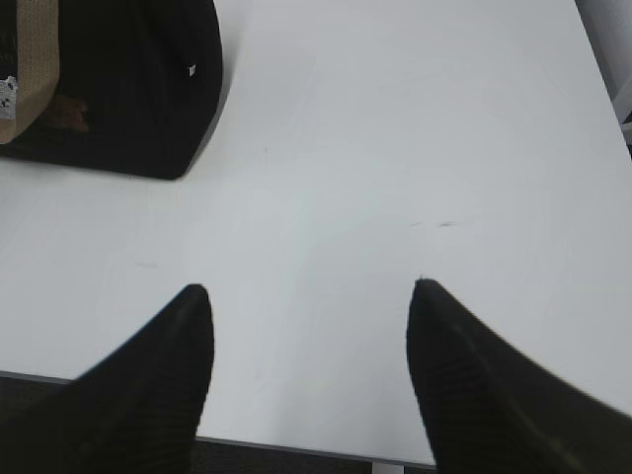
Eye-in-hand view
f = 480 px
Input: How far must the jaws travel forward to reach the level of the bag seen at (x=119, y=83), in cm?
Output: 26.9 centimeters
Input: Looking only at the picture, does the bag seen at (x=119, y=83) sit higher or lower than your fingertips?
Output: higher
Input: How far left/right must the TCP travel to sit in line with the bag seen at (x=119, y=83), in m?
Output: 0.136 meters left
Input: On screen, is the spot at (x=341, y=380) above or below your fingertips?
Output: below
